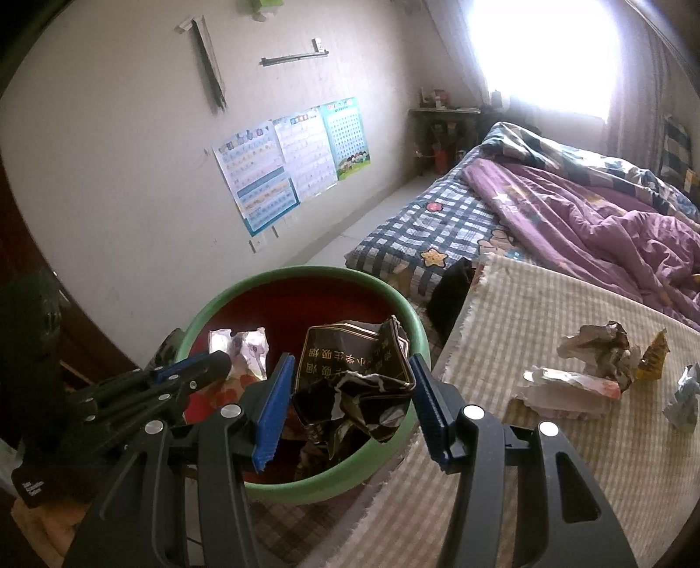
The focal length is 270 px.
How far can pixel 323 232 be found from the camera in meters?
1.856

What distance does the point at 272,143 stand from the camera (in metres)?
1.301

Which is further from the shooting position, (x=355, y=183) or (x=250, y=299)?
(x=355, y=183)

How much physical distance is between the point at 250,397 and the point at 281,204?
62.46 inches

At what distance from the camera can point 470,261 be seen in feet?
2.442

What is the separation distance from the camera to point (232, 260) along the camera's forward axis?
4.564ft

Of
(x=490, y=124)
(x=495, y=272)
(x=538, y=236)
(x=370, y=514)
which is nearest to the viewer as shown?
(x=370, y=514)

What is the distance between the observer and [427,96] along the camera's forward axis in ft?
7.141

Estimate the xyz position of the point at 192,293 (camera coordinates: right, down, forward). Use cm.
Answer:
(-83.7, -0.3, 124.8)

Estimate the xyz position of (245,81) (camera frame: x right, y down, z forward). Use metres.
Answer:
(-0.551, -1.121, 0.998)

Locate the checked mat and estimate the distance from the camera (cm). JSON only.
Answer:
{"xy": [525, 306], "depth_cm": 26.3}

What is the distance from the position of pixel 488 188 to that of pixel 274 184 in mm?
1154

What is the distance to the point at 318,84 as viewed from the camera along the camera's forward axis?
1.330 meters

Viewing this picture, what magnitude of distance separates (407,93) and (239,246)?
212.1 cm

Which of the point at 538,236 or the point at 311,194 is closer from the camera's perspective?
the point at 538,236

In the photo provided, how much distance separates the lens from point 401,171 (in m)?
2.352

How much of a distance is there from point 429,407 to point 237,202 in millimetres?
1461

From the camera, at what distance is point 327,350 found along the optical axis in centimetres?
11.6

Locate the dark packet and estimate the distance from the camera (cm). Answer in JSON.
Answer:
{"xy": [355, 376], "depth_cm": 9.8}

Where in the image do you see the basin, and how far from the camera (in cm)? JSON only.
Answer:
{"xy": [280, 280], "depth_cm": 29.9}
